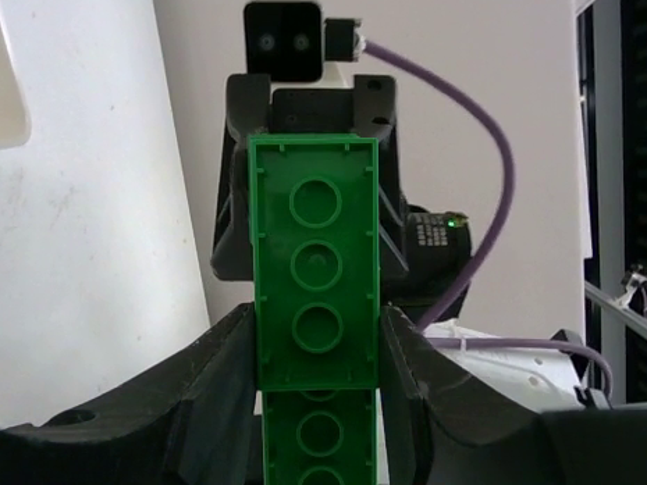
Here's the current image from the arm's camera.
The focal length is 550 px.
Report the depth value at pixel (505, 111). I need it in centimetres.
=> Approx. 73.7 cm
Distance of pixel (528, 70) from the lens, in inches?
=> Approx. 28.6 in
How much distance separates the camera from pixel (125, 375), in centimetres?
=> Approx. 50.5 cm
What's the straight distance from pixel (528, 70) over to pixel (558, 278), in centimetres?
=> Approx. 30.0 cm
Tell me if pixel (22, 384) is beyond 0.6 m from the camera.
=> No
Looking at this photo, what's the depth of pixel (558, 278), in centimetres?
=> Approx. 78.3 cm
